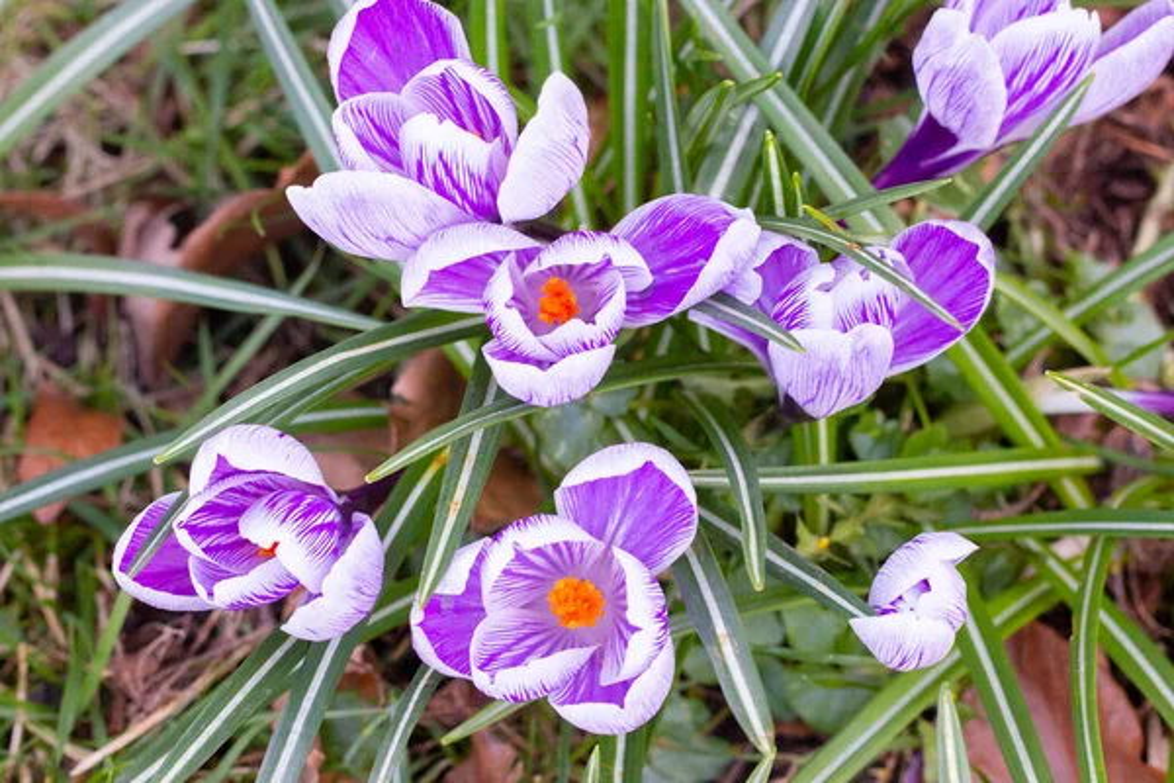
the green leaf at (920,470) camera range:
34.1 centimeters
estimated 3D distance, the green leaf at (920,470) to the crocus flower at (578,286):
7.7 centimeters
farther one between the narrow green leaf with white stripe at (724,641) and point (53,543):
point (53,543)
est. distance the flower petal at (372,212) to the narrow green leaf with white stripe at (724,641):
9.7 centimeters
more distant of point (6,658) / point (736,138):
point (6,658)
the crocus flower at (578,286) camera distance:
32.1 centimeters
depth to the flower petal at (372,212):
29.1 centimeters
